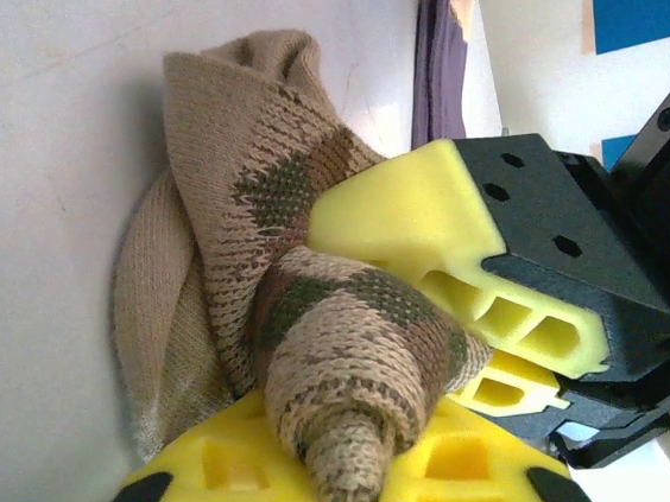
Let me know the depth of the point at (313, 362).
6.5 centimeters
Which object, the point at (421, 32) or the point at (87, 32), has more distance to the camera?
the point at (421, 32)
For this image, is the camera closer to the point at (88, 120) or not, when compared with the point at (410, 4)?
yep
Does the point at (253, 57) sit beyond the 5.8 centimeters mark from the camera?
yep
